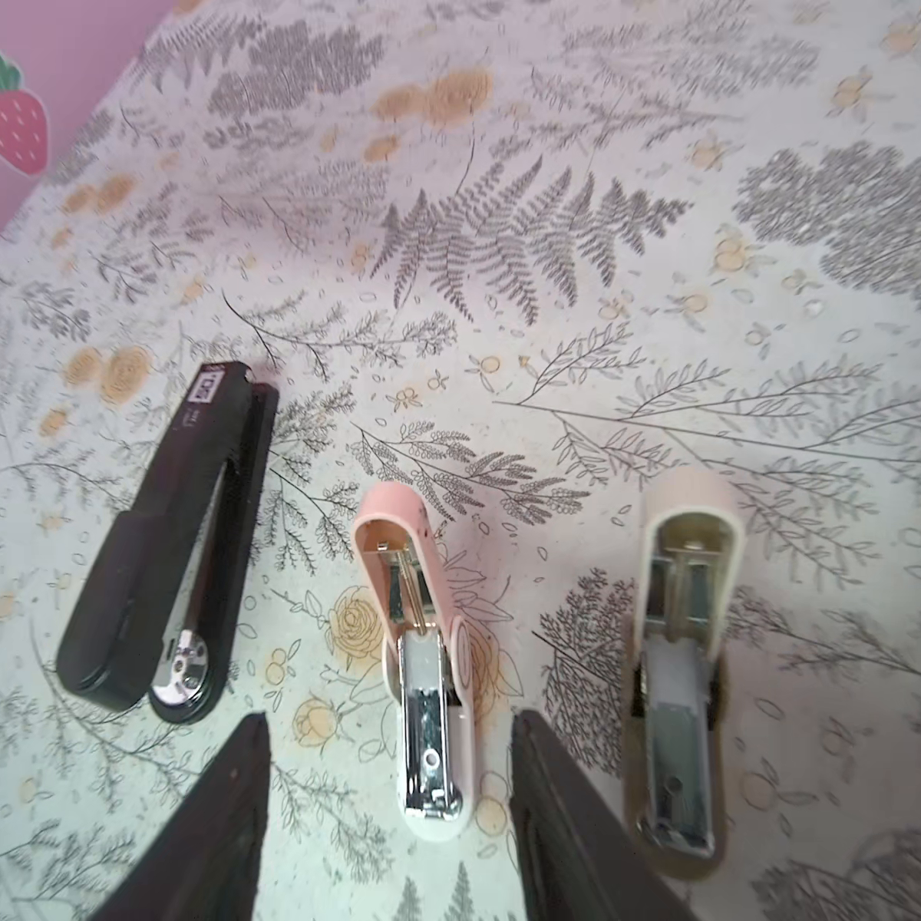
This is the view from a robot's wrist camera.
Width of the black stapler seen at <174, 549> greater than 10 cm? No.
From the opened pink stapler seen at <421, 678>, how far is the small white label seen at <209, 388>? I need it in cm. I get 15.3 cm.
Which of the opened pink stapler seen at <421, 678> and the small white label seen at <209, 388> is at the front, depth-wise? That's the opened pink stapler.
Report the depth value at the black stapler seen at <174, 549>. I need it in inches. It's 8.1 in away.
